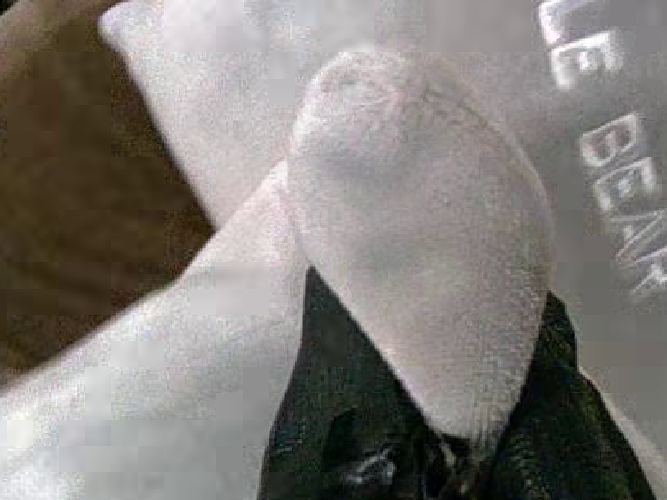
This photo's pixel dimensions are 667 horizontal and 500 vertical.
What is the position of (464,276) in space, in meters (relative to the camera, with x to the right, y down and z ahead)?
(0.012, 0.002, 0.062)

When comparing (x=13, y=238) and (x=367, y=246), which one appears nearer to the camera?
(x=367, y=246)

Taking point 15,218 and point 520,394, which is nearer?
point 520,394

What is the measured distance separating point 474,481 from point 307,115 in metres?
0.039

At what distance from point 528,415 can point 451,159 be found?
0.082 feet

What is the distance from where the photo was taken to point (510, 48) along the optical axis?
221 mm

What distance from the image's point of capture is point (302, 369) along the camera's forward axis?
66mm

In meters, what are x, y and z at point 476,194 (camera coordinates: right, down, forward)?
(0.013, -0.005, 0.061)

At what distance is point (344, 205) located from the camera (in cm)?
6.5

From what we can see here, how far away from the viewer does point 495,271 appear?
6.2 centimetres

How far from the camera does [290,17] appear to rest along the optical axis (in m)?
0.249

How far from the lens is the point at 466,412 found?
0.063 meters

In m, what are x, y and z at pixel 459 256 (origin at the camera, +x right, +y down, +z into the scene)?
(0.012, 0.001, 0.062)

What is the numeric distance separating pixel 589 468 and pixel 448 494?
0.043ft

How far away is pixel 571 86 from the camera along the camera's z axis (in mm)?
216

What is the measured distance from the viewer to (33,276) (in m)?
0.471

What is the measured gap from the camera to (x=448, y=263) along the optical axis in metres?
0.062

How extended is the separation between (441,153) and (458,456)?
28 millimetres

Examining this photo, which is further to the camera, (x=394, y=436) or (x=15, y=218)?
(x=15, y=218)
